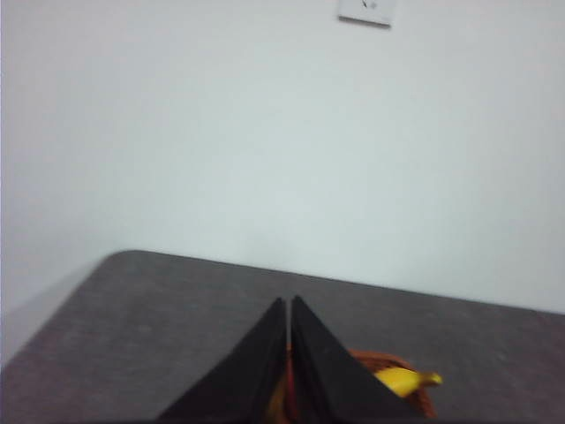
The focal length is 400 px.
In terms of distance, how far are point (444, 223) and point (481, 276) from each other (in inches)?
5.61

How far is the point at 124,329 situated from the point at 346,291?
40.3cm

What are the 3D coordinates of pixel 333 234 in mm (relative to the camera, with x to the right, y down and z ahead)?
(85, 43, 772)

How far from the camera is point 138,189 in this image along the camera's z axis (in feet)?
2.418

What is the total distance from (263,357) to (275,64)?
2.141 ft

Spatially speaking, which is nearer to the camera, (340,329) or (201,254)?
(340,329)

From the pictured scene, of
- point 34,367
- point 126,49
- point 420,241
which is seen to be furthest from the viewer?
point 420,241

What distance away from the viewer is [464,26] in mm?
657

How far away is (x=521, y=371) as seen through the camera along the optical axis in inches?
25.73

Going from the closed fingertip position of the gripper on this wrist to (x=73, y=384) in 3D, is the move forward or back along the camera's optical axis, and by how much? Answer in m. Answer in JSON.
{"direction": "forward", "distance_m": 0.358}

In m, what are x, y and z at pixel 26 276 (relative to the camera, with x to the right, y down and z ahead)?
(-0.511, 0.125, 0.785)

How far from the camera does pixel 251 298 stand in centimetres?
70.5

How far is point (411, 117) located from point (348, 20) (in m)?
0.195

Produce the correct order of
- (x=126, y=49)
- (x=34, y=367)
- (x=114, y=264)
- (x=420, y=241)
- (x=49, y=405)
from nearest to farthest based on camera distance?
(x=49, y=405), (x=34, y=367), (x=126, y=49), (x=114, y=264), (x=420, y=241)

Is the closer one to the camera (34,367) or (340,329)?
(34,367)

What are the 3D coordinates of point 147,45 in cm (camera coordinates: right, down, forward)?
(-23.3, -27.5, 66.5)

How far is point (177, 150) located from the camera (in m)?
0.719

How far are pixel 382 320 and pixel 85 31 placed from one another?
2.297ft

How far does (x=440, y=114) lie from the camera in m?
0.704

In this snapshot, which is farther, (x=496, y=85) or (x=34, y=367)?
(x=496, y=85)

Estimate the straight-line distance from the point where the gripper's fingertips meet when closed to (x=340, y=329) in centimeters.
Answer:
57.4

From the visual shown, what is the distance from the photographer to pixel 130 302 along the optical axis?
0.638 m

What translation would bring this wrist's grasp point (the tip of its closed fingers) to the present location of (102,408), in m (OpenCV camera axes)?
(-0.213, 0.195, 0.336)

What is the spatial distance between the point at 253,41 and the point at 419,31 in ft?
0.893

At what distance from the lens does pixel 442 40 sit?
0.664 metres

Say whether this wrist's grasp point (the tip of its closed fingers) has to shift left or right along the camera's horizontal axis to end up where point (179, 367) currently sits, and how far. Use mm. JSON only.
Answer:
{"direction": "left", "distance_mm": 146}

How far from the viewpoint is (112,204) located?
744 mm
